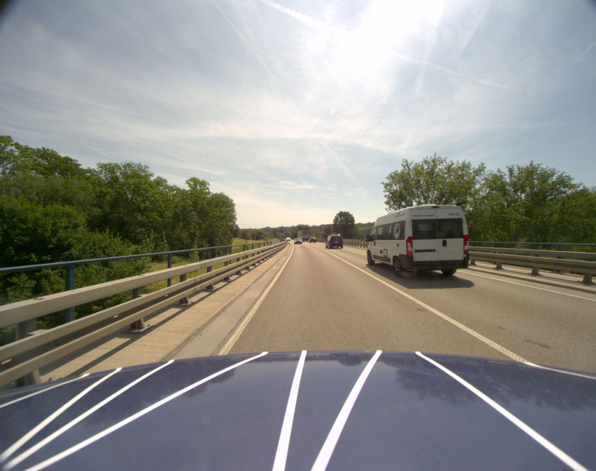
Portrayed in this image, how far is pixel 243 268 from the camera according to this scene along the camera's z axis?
8480mm

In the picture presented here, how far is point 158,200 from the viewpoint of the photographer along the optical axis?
50747 mm

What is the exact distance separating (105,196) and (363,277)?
7012 centimetres

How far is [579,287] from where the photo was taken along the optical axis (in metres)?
5.72

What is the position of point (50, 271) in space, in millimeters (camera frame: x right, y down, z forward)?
(-20617, 2989, 19107)

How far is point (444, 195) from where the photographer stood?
124 feet

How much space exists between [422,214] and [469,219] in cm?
109

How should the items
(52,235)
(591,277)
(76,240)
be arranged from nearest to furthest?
(591,277) < (52,235) < (76,240)

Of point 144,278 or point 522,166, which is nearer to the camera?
point 144,278

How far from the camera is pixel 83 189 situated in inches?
1738

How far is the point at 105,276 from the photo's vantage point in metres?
16.5

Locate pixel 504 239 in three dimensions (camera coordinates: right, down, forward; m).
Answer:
(5.29, 0.10, 5.49)

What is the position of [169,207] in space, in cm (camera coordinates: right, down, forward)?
(-3031, -661, 5349)

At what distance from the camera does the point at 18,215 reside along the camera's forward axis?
18.4 metres

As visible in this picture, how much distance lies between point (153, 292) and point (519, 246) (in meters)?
12.2

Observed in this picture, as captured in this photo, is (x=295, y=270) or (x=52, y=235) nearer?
(x=295, y=270)

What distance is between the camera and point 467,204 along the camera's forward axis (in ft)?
18.4

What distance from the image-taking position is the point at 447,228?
5.59 meters

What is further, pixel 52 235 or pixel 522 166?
pixel 522 166

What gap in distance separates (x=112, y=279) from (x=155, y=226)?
1338 inches

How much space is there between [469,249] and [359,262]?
7937 millimetres

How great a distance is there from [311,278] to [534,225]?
207 feet

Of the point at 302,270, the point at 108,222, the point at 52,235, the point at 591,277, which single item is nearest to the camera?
the point at 591,277
